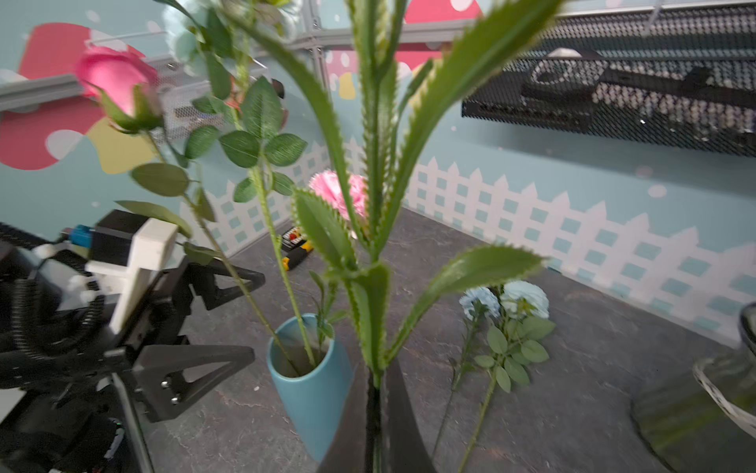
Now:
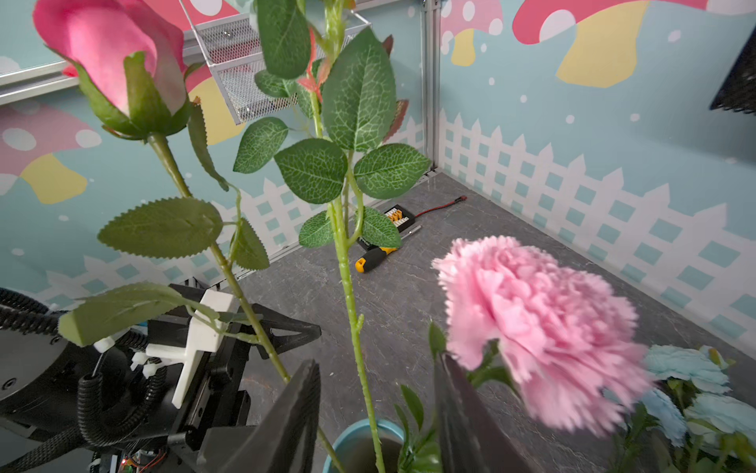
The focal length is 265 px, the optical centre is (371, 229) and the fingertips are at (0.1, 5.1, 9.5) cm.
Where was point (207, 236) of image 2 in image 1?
[180, 187]
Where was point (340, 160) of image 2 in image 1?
[254, 143]
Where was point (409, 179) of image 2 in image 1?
[297, 154]
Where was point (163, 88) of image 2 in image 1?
[152, 102]
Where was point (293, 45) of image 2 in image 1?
[222, 83]
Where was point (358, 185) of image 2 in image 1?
[267, 159]
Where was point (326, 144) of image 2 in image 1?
[246, 134]
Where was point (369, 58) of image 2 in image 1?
[265, 90]
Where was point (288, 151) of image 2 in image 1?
[224, 136]
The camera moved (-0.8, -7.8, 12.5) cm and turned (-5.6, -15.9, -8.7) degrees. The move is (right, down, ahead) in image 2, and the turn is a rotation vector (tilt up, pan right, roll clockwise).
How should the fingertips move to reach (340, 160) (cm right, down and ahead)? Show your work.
Match in image 1: (254, 143)
Lens distortion: small, but non-square pixels can throw off triangulation
Depth by eye ≈ 13.8 cm
Right of the camera ≈ -1.7 cm
Down from the camera ≈ -3.3 cm
Offset = (right, down, depth) − fingertips = (-1.7, -3.3, 13.8) − (0.1, 5.1, 9.5) = (-1.8, -8.4, 4.3) cm
Would closing now pinch that exact spot? no
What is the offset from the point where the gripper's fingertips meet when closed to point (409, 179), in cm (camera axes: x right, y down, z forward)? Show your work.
Match in image 1: (297, 154)
Lens distortion: small, but non-square pixels can throw off triangulation
Depth by eye ≈ 14.3 cm
Right of the camera ≈ 2.0 cm
Down from the camera ≈ -2.5 cm
Offset = (right, down, depth) − fingertips = (2.0, -2.5, 14.3) − (0.1, 5.1, 9.5) = (1.9, -7.6, 4.8) cm
Would closing now pinch that exact spot? no
